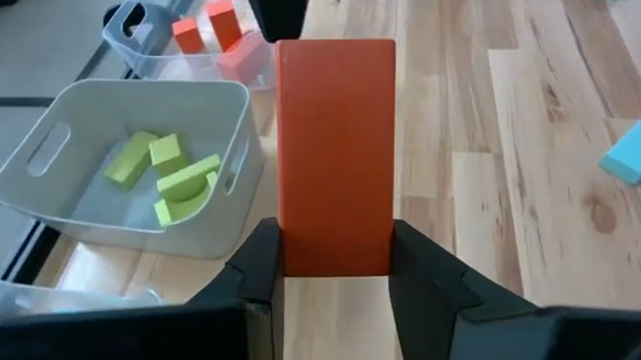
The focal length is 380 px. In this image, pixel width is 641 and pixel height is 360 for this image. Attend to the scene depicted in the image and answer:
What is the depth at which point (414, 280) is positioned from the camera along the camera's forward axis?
84 mm

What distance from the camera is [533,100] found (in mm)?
363

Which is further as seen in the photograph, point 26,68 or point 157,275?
point 26,68

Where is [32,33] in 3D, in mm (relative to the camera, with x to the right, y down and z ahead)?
(-1929, -982, 2445)

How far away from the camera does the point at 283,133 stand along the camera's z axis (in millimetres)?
93

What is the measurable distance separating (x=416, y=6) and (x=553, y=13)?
0.502ft

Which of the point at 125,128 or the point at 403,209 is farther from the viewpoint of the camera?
the point at 125,128

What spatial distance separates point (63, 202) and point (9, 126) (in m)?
2.092

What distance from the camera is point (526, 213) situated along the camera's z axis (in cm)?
30.1

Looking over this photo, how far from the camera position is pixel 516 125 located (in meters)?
0.350

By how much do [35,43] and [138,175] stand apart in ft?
8.976

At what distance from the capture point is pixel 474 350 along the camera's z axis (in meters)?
0.061

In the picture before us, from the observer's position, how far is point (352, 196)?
0.095 m

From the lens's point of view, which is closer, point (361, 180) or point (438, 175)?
point (361, 180)

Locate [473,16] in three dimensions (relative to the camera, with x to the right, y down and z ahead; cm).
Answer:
(18.2, -19.4, 44.7)

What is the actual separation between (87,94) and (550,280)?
430 millimetres

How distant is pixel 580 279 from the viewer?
0.880 ft

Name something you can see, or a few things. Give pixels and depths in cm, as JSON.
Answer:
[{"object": "red-orange bar", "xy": [335, 154], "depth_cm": 9.3}]
